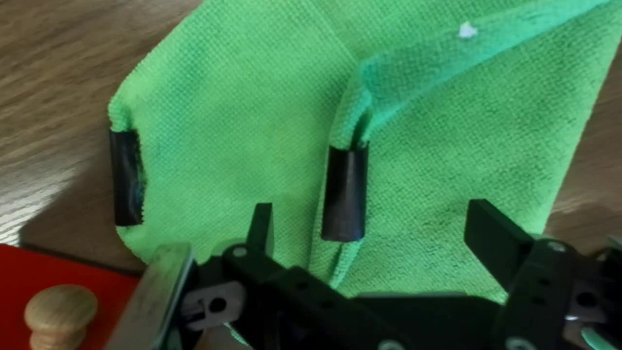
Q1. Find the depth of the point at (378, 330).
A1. 7.3 cm.

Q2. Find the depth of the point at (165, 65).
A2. 16.1 cm.

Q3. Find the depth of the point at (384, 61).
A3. 14.5 cm.

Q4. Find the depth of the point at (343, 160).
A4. 16.0 cm.

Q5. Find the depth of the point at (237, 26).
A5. 15.7 cm.

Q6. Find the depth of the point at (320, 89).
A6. 16.5 cm.

